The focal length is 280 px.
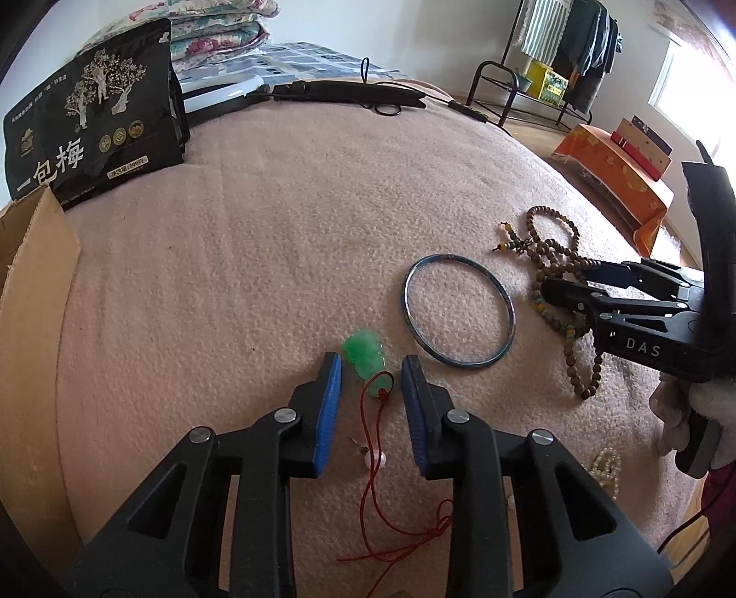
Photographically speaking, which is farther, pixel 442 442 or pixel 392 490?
pixel 392 490

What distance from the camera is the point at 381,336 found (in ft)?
0.441

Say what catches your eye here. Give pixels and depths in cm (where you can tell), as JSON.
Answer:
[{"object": "green pendant", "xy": [363, 353], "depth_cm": 12.5}, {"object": "red cord", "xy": [373, 464]}, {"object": "black snack bag", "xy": [92, 129]}, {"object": "blue bangle", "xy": [460, 365]}, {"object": "pink blanket", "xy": [276, 239], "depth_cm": 16.1}, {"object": "cardboard box", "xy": [32, 276]}]

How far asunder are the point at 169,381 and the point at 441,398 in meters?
0.117

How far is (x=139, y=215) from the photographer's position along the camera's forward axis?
160 mm

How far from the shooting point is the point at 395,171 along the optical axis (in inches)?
8.79

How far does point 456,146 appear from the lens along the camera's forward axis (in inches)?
11.12

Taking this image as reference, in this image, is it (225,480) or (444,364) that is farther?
(444,364)

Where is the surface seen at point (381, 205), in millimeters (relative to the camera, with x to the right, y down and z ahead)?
(8, -59, 192)

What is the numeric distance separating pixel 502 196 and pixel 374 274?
160 millimetres

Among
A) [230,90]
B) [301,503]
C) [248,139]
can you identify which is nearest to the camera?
[301,503]

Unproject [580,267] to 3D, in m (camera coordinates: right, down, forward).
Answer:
(0.171, -0.019, 0.183)

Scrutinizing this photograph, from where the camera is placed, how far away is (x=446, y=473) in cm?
6.3

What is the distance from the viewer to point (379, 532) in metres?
0.082

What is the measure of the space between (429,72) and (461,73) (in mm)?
285

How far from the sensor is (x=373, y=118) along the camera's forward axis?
300 mm

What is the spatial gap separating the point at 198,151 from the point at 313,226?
172 mm

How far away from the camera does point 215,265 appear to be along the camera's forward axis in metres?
0.144
